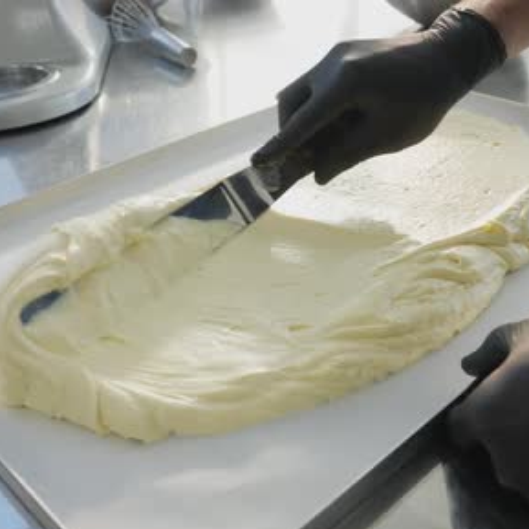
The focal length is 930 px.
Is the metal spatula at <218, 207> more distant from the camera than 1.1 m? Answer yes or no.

No.

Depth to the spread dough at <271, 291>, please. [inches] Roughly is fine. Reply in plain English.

The spread dough at <271, 291> has a depth from the camera of 23 in.

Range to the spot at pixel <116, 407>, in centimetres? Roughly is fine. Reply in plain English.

In camera coordinates, the spot at pixel <116, 407> has a depth of 50 cm.

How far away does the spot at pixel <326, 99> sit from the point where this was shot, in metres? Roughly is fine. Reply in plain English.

Looking through the camera, the spot at pixel <326, 99> is about 0.64 m away.

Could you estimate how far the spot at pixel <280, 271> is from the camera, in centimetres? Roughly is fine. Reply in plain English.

The spot at pixel <280, 271> appears at a camera distance of 61 cm.

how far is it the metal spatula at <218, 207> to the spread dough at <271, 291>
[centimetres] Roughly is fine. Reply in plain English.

The real-world distance between the metal spatula at <218, 207> and the spread dough at <271, 291> is approximately 8 cm.

